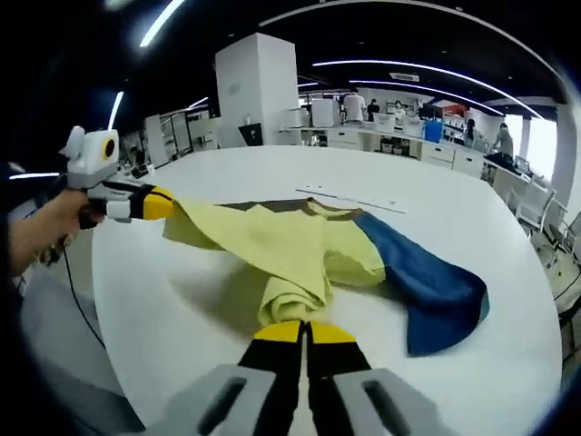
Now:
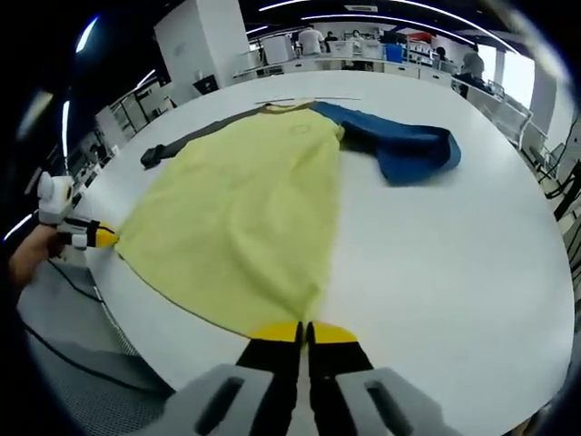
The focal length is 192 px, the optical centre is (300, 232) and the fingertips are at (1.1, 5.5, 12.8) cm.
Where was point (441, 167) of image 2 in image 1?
[466, 333]
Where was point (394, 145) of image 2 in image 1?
[429, 306]
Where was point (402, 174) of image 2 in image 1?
[428, 341]
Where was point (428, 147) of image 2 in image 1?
[461, 307]
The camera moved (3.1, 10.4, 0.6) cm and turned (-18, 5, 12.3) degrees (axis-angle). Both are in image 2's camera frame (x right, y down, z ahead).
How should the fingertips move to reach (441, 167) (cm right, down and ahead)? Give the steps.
Same point in image 1: (466, 333)
Lens distortion: too large to triangulate
Depth ≈ 17.2 cm
Right of the camera ≈ 16.6 cm
Down from the camera ≈ -7.8 cm
Offset = (right, down, depth) - fingertips = (16.6, -7.8, 17.2) - (1.1, 5.5, 12.8) = (15.5, -13.3, 4.4) cm
Between the fingers? no
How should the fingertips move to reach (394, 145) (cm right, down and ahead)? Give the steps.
Same point in image 1: (429, 306)
Lens distortion: too large to triangulate
Depth ≈ 20.7 cm
Right of the camera ≈ 12.0 cm
Down from the camera ≈ -11.2 cm
Offset = (right, down, depth) - fingertips = (12.0, -11.2, 20.7) - (1.1, 5.5, 12.8) = (10.9, -16.7, 7.9) cm
Between the fingers? no
